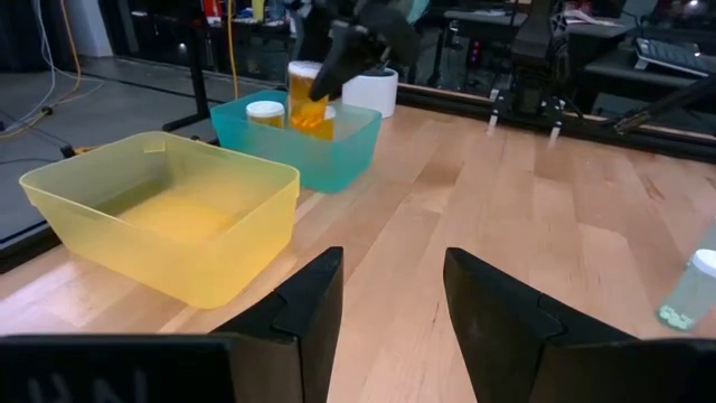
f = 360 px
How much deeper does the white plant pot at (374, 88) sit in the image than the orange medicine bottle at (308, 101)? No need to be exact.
9 inches.

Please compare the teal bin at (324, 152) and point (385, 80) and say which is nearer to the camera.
The teal bin at (324, 152).

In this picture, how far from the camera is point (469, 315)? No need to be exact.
3 inches.

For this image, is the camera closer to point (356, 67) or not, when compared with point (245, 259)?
No.

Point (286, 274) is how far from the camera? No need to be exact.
12 inches.

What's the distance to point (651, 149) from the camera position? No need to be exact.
23 inches.

